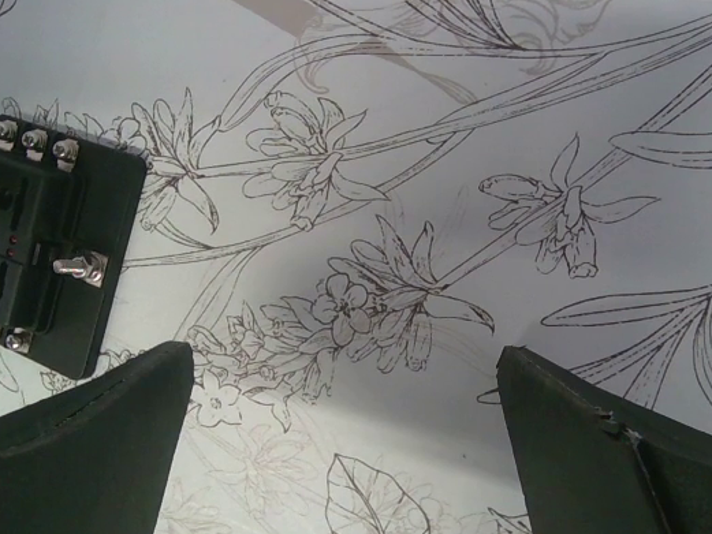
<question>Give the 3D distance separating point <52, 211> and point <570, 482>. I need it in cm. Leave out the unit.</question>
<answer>18</answer>
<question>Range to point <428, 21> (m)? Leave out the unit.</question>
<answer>0.17</answer>
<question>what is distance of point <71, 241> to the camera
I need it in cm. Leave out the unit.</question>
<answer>19</answer>
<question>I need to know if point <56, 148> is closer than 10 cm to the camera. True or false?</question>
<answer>False</answer>
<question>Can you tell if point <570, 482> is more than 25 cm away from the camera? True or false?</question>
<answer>False</answer>
